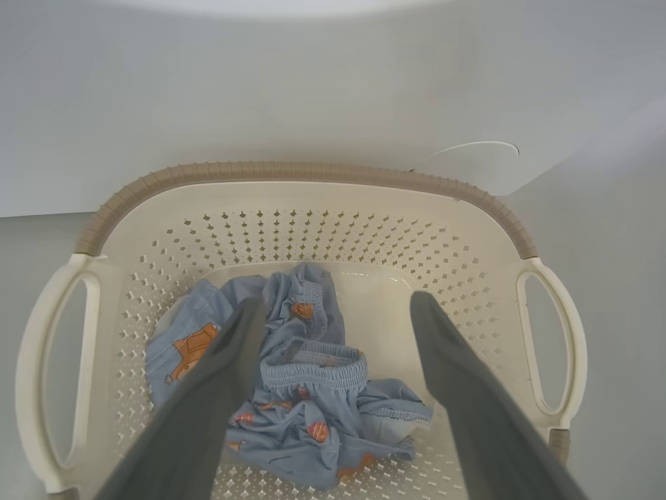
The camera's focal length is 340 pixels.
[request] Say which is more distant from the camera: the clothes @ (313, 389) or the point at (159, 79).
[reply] clothes @ (313, 389)
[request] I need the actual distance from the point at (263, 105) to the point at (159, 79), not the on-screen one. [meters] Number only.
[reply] 0.053
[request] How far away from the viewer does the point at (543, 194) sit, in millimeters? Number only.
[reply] 459
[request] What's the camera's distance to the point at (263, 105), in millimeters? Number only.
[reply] 199
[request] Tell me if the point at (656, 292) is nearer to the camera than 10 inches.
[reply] no
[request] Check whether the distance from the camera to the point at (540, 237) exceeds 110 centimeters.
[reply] no
